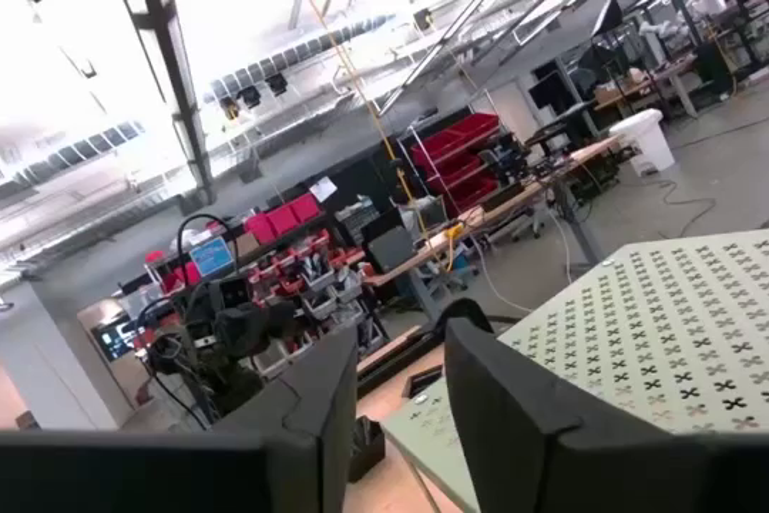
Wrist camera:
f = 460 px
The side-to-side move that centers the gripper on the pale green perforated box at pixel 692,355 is 13.3 cm right.
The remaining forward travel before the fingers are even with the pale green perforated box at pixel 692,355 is 7.1 cm.
